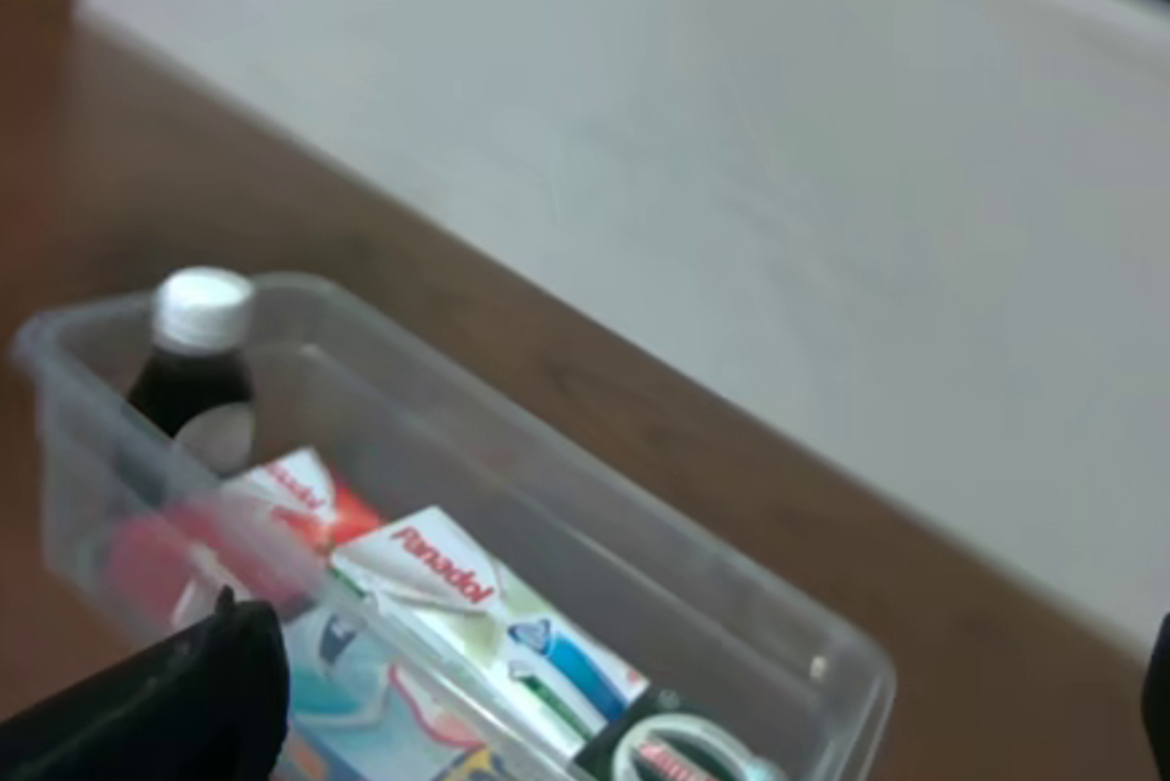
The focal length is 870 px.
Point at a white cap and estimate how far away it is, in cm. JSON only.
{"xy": [205, 296], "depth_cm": 33.0}
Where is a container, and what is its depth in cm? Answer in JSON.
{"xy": [414, 430], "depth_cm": 40.0}
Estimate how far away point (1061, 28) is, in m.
0.529
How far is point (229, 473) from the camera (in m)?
0.361
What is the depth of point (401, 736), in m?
0.296
